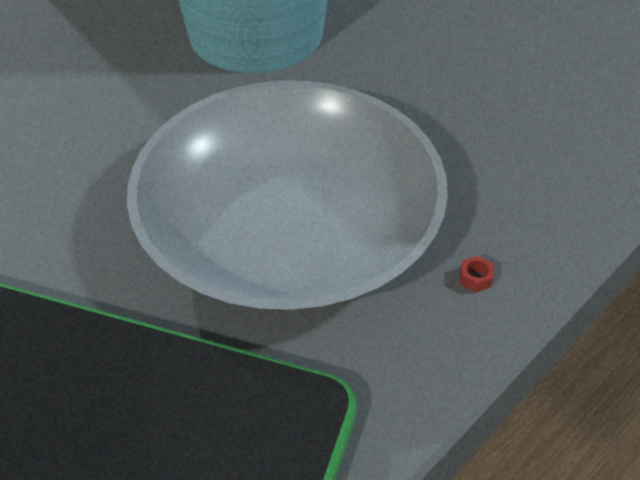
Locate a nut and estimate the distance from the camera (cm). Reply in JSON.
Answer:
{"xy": [479, 267], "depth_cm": 27.6}

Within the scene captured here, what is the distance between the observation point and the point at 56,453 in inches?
8.95

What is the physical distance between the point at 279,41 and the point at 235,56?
1.8 centimetres

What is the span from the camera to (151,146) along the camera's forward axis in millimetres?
288

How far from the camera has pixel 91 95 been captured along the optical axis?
1.097ft

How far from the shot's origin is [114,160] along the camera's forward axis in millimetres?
311

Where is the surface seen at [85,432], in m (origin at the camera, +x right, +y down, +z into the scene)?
(-0.062, 0.051, 0.231)

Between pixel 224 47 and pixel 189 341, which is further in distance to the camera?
pixel 224 47

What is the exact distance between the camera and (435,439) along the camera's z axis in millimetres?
239

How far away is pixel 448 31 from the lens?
0.361 meters

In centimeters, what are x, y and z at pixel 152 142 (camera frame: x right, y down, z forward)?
(-5.5, -3.2, 29.0)

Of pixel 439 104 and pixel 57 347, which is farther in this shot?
pixel 439 104

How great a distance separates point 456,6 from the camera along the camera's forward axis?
1.222 feet

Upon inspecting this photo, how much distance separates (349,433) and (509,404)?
5.9 cm

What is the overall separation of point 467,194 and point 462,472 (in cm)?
83.2

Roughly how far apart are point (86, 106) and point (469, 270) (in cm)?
15.7

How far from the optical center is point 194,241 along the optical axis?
27.9cm

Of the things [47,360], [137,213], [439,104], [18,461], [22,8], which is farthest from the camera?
[22,8]
